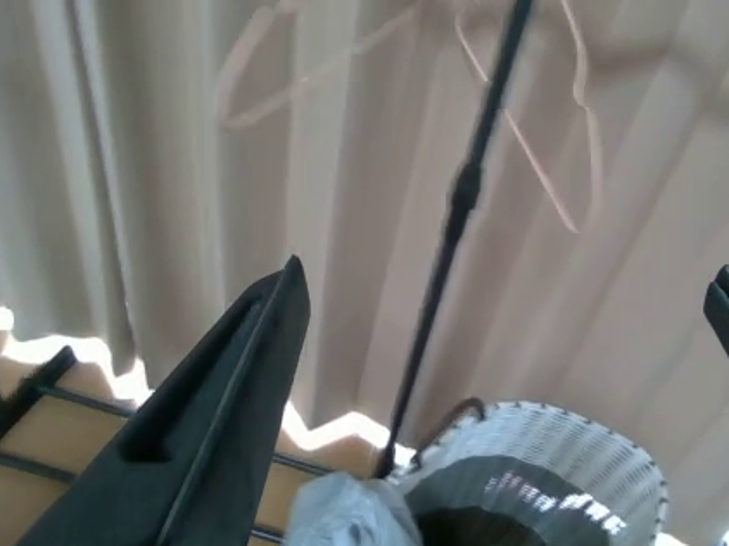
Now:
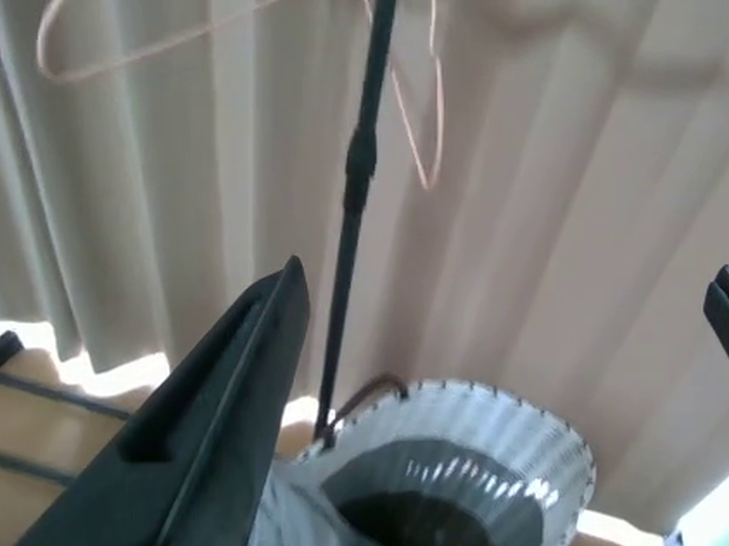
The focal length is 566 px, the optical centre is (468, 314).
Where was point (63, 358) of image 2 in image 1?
[116, 373]
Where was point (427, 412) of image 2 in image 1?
[499, 431]
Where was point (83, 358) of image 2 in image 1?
[137, 373]
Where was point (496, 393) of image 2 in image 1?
[566, 413]
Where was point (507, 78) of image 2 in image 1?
[594, 109]
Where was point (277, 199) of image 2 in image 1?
[350, 220]
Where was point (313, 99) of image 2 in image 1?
[399, 125]
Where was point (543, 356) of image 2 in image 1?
[600, 374]
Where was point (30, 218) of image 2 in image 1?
[100, 235]
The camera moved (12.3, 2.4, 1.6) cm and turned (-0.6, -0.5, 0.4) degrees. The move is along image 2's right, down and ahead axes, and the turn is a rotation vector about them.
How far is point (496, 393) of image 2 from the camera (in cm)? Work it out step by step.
In image 1: (566, 413)
Lens distortion: small
Corrected for the turn = (566, 413) rotated by (0.6, 0.5, -0.4) degrees = (572, 406)
Parallax in x = 572 − 496 = 76 px
Pixels from centre = 572 − 468 = 104 px
Depth = (focal length × move right − pixels from centre × move ahead) / parallax = (566 × 12.3 − 104 × 1.6) / 76 = (6961.8 − 166.4) / 76 = 6795.4 / 76 = 89.4 cm
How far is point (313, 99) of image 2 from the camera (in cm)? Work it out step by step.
In image 1: (399, 125)
Lens distortion: small
Corrected for the turn = (399, 125) rotated by (0.6, 0.5, -0.4) degrees = (402, 119)
Parallax in x = 402 − 313 = 89 px
Pixels from centre = 402 − 468 = -66 px
Depth = (focal length × move right − pixels from centre × move ahead) / parallax = (566 × 12.3 − (-66) × 1.6) / 89 = (6961.8 − (-105.6)) / 89 = 7067.4 / 89 = 79.4 cm
